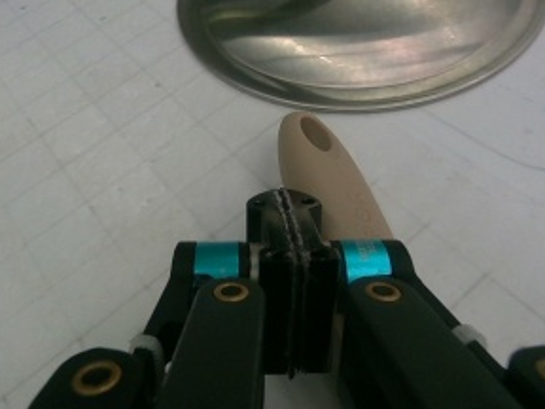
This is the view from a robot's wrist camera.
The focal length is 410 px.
<question>If I'm looking through this camera, how far away is point (235, 67)?</question>
<answer>Point (235, 67) lies at roughly 155 millimeters from the camera.</answer>
<question>For this image, determine the depth of point (368, 396).</question>
<answer>From the viewpoint of this photo, point (368, 396) is 66 millimeters away.</answer>
<question>Determine the additional camera distance of point (17, 21) over point (10, 148).</question>
<answer>The extra depth of point (17, 21) over point (10, 148) is 39 millimeters.</answer>
<question>How far back from the lens is point (74, 150)?</question>
<answer>The photo places point (74, 150) at a depth of 144 millimeters.</answer>
<question>Has point (404, 112) got more than 280 millimeters of space between it and the camera? (yes/no)</question>
<answer>no</answer>
<question>Compute the depth of point (381, 6) in camera coordinates.</question>
<answer>The camera is separated from point (381, 6) by 159 millimeters.</answer>
